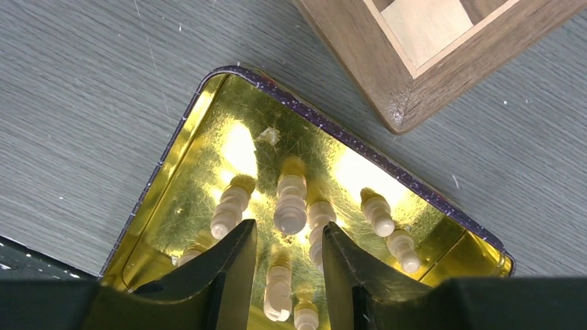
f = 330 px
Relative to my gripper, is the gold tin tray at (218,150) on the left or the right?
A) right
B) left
B) left
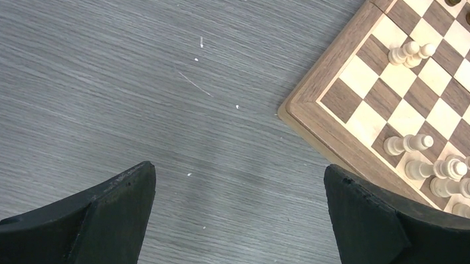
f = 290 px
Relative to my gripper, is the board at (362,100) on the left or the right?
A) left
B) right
B) right
